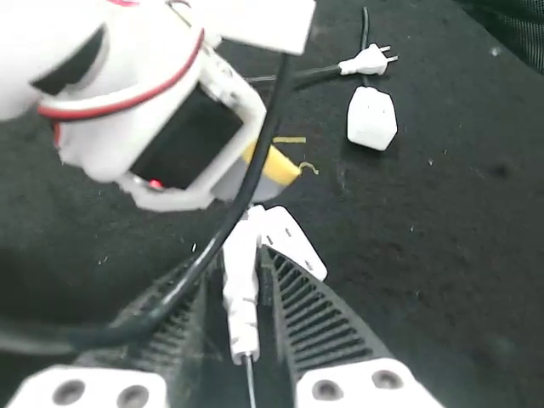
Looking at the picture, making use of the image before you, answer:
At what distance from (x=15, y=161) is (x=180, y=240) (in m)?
0.105

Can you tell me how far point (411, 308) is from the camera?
222mm

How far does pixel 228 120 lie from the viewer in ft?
0.391

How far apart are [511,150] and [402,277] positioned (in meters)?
0.162

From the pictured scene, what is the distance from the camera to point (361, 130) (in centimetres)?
27.0

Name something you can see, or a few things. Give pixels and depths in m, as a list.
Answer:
- white outlet socket (290, 242): 0.205 m
- white two-prong plug (240, 293): 0.114 m

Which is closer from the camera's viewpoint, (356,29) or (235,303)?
(235,303)

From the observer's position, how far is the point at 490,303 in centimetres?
23.4

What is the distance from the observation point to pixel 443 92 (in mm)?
329

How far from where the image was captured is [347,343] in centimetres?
8.2

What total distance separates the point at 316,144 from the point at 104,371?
0.219 metres

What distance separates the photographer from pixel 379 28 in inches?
14.07

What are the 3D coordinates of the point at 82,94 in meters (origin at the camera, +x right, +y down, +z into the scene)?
(-0.049, -0.027, 0.103)

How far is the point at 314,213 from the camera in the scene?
241mm

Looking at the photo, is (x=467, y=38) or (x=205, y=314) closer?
(x=205, y=314)

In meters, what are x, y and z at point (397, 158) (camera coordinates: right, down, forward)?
(0.094, -0.028, 0.279)

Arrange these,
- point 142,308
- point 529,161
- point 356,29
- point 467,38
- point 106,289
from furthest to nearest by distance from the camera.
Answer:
point 467,38
point 356,29
point 529,161
point 106,289
point 142,308

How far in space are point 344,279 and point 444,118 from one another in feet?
0.565
